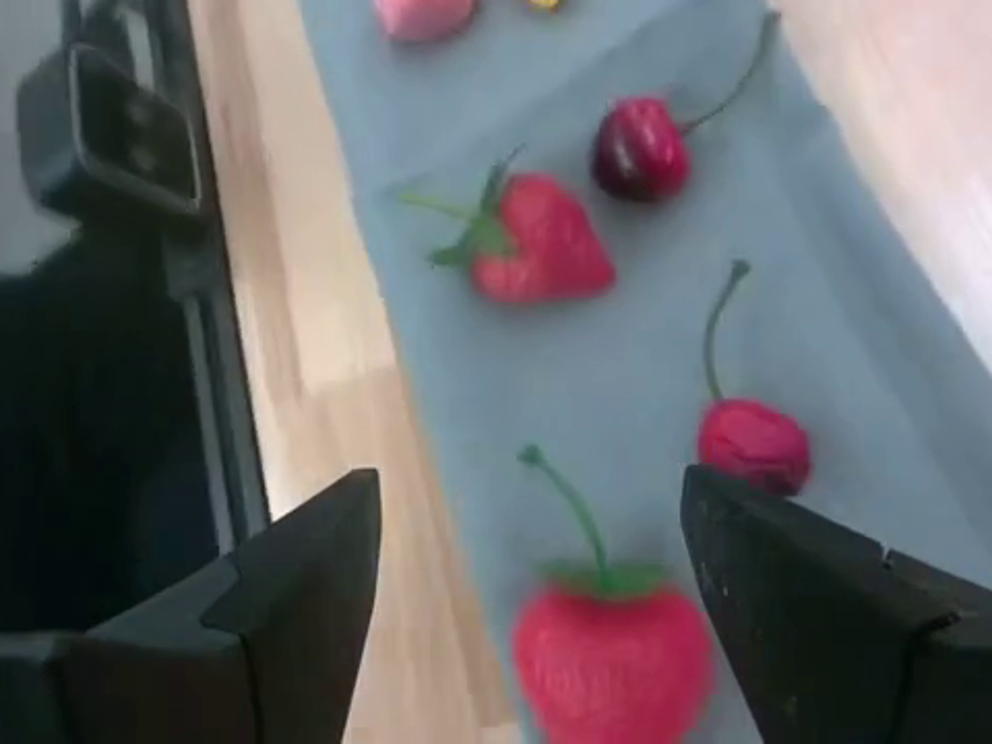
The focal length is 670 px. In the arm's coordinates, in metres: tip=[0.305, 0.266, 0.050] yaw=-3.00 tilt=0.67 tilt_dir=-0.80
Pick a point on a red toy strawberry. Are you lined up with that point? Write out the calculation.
Red toy strawberry: pixel (612, 633)
Spot straight below the gripper: (608, 489)
Gap right in the picture ≈ 0.005 m
Gap up in the picture ≈ -0.027 m
Picture right, in the arm's axes = (cos(yaw), sin(yaw)) = (cos(-3.00), sin(-3.00)) = (-0.990, -0.141)
Picture up, in the arm's axes = (-sin(yaw), cos(yaw)) = (0.141, -0.990)
Move = gap right × picture right + gap up × picture up = 0.005 × (-0.990, -0.141) + (-0.027) × (0.141, -0.990) = (-0.009, 0.026) m
New position = tip + move = (0.305, 0.266) + (-0.009, 0.026) = (0.296, 0.292) m
Length of the move = √((-0.009)² + 0.026²) = 0.028 m
Lined up (within 0.02 m)? 0.028 ≥ 0.02, so no
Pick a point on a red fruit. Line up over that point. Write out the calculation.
Red fruit: pixel (639, 151)
Spot straight below the gripper: (608, 489)
Gap right in the picture ≈ 0.012 m
Gap up in the picture ≈ 0.076 m
Picture right, in the arm's axes = (cos(yaw), sin(yaw)) = (cos(-3.00), sin(-3.00)) = (-0.990, -0.141)
Picture up, in the arm's axes = (-sin(yaw), cos(yaw)) = (0.141, -0.990)
Move = gap right × picture right + gap up × picture up = 0.012 × (-0.990, -0.141) + 0.076 × (0.141, -0.990) = (-0.001, -0.077) m
New position = tip + move = (0.305, 0.266) + (-0.001, -0.077) = (0.304, 0.189) m
Length of the move = √((-0.001)² + (-0.077)²) = 0.077 m
Lined up before moving (within 0.02 m)? 0.077 ≥ 0.02, so no
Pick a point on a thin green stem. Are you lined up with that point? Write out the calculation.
Thin green stem: pixel (740, 269)
Spot straight below the gripper: (608, 489)
Gap right in the picture ≈ 0.031 m
Gap up in the picture ≈ 0.050 m
Picture right, in the arm's axes = (cos(yaw), sin(yaw)) = (cos(-3.00), sin(-3.00)) = (-0.990, -0.141)
Picture up, in the arm's axes = (-sin(yaw), cos(yaw)) = (0.141, -0.990)
Move = gap right × picture right + gap up × picture up = 0.031 × (-0.990, -0.141) + 0.050 × (0.141, -0.990) = (-0.024, -0.054) m
New position = tip + move = (0.305, 0.266) + (-0.024, -0.054) = (0.281, 0.212) m
Length of the move = √((-0.024)² + (-0.054)²) = 0.059 m
Lined up (within 0.02 m)? 0.059 ≥ 0.02, so no
